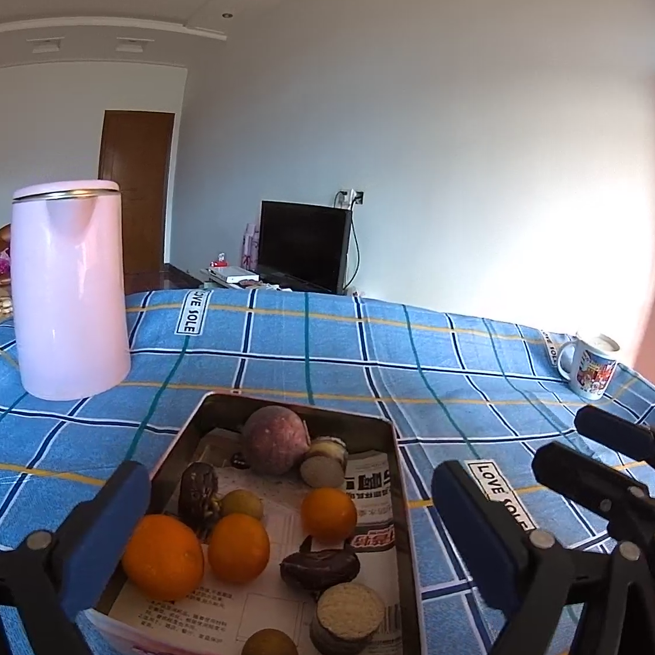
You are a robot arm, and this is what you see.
In the real scene, the dark snack @ (320, 568) and the purple passion fruit @ (276, 439) are separated by 10cm, point to point.
The camera sees the dark snack at a depth of 16cm.
Edge to edge, the purple passion fruit spans 5cm.
Along the camera's viewing axis, the purple passion fruit is 24cm out.
